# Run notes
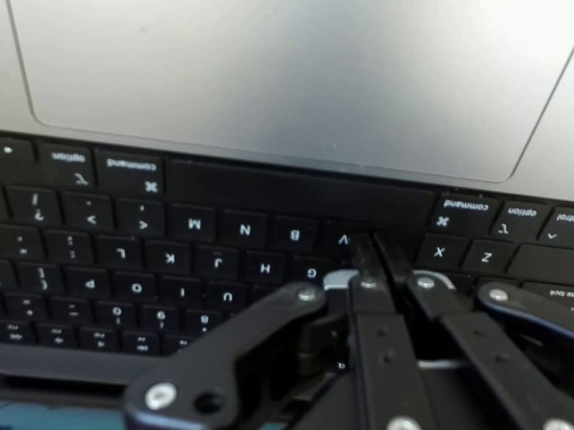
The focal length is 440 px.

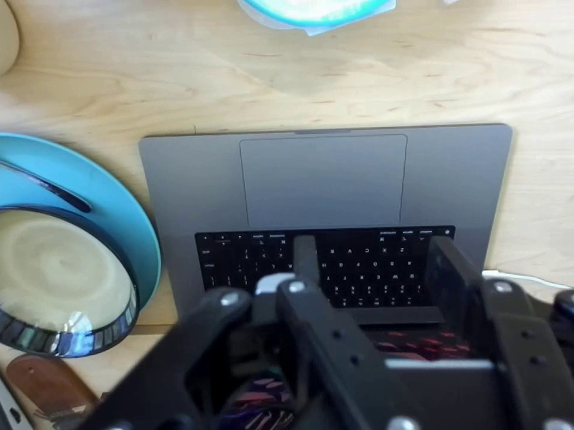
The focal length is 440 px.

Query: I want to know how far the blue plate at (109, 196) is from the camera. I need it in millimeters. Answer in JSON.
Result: {"value_mm": 451}
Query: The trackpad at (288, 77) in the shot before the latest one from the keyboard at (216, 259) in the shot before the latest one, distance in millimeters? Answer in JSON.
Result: {"value_mm": 77}
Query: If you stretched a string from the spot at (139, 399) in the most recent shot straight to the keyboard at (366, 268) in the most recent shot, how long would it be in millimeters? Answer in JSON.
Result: {"value_mm": 426}
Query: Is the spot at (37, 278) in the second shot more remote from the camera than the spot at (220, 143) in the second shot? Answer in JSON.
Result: {"value": true}
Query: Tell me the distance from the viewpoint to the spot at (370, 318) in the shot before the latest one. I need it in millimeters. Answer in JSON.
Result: {"value_mm": 102}
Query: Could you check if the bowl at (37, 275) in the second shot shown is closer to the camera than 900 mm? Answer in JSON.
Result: {"value": true}
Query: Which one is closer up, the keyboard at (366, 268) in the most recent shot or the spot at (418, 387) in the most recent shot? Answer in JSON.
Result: {"value": "spot at (418, 387) in the most recent shot"}
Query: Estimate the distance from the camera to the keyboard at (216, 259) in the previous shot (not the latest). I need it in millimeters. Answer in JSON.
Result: {"value_mm": 174}
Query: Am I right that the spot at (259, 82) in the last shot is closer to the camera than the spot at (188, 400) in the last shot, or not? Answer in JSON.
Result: {"value": false}
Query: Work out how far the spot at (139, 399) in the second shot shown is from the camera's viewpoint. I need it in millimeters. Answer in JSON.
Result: {"value_mm": 83}
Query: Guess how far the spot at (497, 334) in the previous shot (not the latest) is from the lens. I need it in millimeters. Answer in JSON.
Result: {"value_mm": 97}
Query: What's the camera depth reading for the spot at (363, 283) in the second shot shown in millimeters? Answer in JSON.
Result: {"value_mm": 504}
